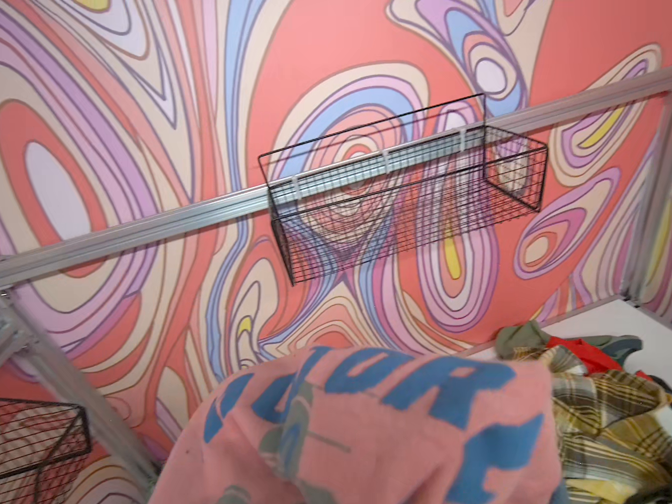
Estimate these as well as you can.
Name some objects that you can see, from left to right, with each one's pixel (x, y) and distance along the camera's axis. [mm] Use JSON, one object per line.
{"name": "black wire basket", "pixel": [349, 198], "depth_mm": 585}
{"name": "olive green cloth", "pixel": [529, 335], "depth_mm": 742}
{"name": "red cloth", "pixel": [596, 361], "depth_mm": 614}

